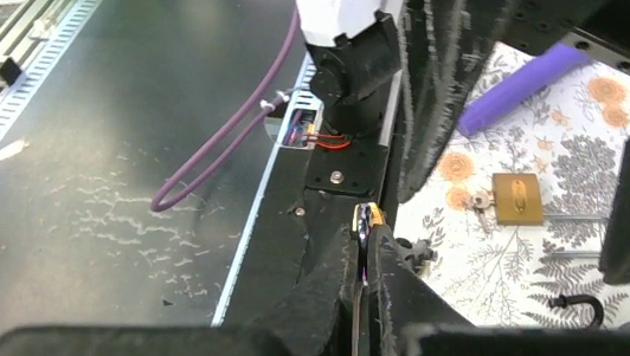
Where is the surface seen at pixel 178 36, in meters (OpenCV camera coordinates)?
(-0.187, -0.197, 0.727)

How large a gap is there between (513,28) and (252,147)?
438 millimetres

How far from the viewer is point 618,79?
1.938 ft

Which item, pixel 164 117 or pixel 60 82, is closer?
pixel 164 117

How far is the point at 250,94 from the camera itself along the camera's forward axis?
0.648 metres

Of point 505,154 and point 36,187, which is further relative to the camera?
point 36,187

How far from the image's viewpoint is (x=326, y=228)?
0.526m

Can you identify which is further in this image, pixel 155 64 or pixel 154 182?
pixel 155 64

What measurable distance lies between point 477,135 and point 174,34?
0.438m

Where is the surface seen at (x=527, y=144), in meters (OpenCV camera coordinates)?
(0.239, -0.037, 0.555)

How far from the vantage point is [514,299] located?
0.462 metres

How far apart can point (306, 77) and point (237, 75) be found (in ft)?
0.294

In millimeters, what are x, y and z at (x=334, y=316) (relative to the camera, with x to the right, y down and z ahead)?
(3, 22, 81)

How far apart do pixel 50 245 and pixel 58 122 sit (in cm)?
17.6

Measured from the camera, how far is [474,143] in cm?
56.6

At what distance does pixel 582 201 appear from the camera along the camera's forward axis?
50.8 centimetres

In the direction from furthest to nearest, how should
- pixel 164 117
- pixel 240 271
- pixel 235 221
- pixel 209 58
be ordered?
pixel 209 58, pixel 164 117, pixel 235 221, pixel 240 271

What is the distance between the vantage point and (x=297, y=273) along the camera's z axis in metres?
0.502

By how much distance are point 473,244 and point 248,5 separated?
1.560ft

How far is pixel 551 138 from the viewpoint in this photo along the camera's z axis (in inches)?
21.86

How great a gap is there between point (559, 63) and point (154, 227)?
495 mm

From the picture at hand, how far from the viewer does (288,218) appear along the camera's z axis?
0.539 m

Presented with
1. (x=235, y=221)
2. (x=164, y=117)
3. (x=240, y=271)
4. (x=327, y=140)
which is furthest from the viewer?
(x=164, y=117)
